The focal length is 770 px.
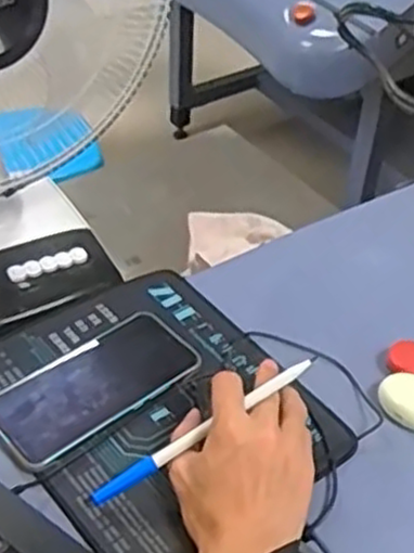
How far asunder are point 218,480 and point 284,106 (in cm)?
224.7

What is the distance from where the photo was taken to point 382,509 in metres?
0.530

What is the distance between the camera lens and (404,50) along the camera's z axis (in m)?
1.435

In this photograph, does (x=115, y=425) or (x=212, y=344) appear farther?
(x=212, y=344)

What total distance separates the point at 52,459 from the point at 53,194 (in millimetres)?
659

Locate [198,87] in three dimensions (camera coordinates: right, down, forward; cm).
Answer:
(-2.2, -57.9, 246.1)

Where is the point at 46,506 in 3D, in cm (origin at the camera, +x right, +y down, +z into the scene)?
(-10.8, 15.5, 51.4)

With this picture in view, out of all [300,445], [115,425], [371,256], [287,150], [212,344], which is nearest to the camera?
[300,445]

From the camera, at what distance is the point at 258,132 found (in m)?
2.645

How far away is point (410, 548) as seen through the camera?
509 millimetres

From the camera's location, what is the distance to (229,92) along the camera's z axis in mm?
2534

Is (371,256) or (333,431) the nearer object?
(333,431)

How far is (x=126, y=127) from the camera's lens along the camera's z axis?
245.6 centimetres

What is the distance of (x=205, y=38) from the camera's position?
7.683 feet

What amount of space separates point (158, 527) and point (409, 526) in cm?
17.5

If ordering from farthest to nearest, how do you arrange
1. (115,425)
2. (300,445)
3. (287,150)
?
(287,150) > (115,425) > (300,445)

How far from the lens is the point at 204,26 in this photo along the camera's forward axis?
2.311m

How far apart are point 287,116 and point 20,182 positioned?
1812 mm

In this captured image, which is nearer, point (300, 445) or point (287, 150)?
point (300, 445)

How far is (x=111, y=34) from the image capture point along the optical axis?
2.990 feet

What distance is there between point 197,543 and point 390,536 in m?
0.139

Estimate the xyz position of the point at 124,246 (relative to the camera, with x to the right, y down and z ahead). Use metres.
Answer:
(-0.126, -0.044, 1.207)

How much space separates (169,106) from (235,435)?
2054 mm
